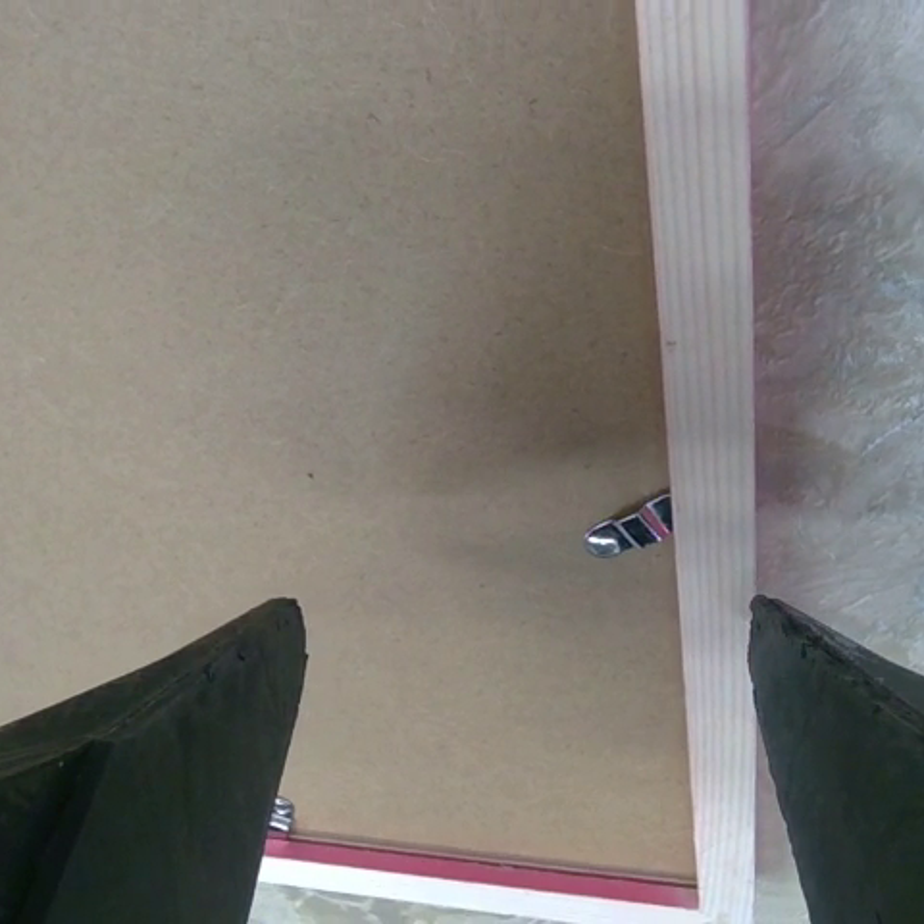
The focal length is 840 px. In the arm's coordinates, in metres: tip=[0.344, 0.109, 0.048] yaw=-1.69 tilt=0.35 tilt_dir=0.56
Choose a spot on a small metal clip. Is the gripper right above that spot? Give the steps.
Small metal clip: at (641, 528)
Spot straight below the gripper: (560, 520)
Gap right in the image ≈ 0.017 m
Gap up in the image ≈ 0.001 m
Image right, in the arm's axes = (cos(yaw), sin(yaw)) = (cos(-1.69), sin(-1.69)) = (-0.119, -0.993)
Image up, in the arm's axes = (-sin(yaw), cos(yaw)) = (0.993, -0.119)
Move = gap right × image right + gap up × image up = 0.017 × (-0.119, -0.993) + 0.001 × (0.993, -0.119) = (-0.001, -0.017) m
Goal = tip + move = (0.344, 0.109) + (-0.001, -0.017) = (0.343, 0.092) m
Length of the move = √((-0.001)² + (-0.017)²) = 0.017 m
Lined up (within 0.02 m)? 0.017 < 0.02, so yes
